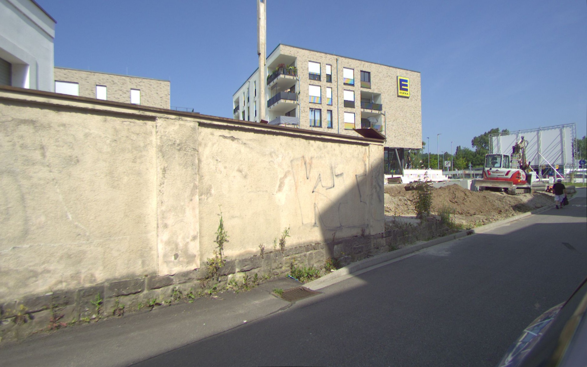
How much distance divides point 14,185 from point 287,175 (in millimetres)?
3561

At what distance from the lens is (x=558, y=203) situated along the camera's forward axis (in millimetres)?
19041

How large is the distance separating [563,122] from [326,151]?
31.0 metres

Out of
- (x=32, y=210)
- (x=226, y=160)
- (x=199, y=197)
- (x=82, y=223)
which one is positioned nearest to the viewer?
(x=32, y=210)

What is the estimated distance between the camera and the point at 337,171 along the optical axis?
620 centimetres

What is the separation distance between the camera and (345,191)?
635 centimetres

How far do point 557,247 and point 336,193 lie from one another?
5648mm

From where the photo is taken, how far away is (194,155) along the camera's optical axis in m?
4.22

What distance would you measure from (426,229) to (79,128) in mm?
8061

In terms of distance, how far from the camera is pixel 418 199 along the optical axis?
29.8ft

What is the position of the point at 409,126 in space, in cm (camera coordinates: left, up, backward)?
(-1902, 811, -4798)

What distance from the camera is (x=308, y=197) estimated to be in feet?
18.6

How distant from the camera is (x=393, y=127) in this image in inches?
1831

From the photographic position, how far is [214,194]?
450cm

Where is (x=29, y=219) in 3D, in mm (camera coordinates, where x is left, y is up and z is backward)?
(2694, -389, -3140)

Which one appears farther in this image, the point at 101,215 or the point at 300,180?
the point at 300,180

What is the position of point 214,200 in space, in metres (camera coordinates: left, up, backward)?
(1.10, -0.29, -4.47)

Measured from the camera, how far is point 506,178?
18986mm

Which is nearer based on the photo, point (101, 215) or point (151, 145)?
point (101, 215)

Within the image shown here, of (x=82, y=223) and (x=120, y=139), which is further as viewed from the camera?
(x=120, y=139)

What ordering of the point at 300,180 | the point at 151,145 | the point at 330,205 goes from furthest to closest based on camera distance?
the point at 330,205 > the point at 300,180 > the point at 151,145

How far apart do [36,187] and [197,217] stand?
1.79m

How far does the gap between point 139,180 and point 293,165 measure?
8.38ft
